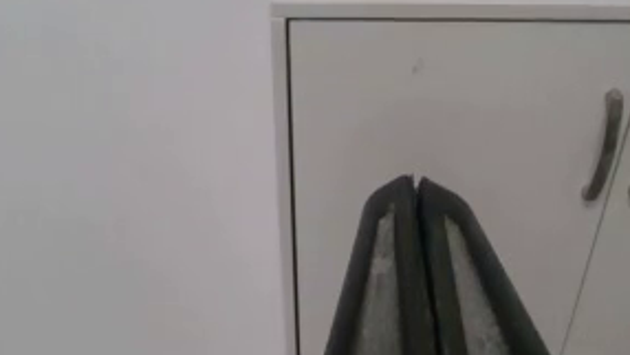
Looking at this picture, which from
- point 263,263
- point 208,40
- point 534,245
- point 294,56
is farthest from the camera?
point 263,263

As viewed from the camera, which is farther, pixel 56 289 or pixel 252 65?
pixel 56 289

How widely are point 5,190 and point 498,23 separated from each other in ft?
2.046

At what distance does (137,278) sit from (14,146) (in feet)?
0.729

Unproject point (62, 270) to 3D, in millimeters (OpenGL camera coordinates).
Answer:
(-314, -117, -916)

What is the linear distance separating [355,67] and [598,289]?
29.4cm

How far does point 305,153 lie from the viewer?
0.496 meters

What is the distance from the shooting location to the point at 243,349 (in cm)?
100.4

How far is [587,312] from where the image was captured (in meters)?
0.602

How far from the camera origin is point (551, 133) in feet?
1.635

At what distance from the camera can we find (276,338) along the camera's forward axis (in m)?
0.991

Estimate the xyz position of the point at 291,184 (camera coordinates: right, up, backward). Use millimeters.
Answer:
(-15, -5, -499)

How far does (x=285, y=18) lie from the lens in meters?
0.443

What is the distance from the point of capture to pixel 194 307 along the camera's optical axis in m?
0.957

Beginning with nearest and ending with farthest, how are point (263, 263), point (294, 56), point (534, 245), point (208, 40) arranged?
point (294, 56)
point (534, 245)
point (208, 40)
point (263, 263)

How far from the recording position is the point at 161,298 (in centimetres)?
94.8

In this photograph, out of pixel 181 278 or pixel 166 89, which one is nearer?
pixel 166 89

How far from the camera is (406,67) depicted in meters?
0.464

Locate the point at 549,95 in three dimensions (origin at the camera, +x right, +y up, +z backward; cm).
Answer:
(15.7, 5.4, -48.1)

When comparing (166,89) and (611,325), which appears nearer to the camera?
(611,325)

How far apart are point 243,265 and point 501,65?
0.532 metres

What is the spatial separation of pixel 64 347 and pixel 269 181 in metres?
0.407

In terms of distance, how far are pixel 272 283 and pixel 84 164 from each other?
272 mm
